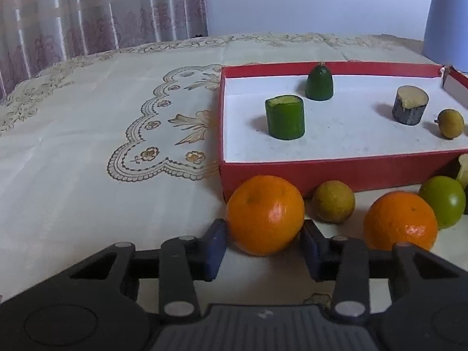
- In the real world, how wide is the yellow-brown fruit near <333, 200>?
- 0.027 m
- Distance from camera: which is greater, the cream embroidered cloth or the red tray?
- the cream embroidered cloth
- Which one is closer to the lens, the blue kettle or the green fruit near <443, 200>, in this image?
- the green fruit
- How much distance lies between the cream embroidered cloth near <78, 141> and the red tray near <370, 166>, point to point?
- 0.279 m
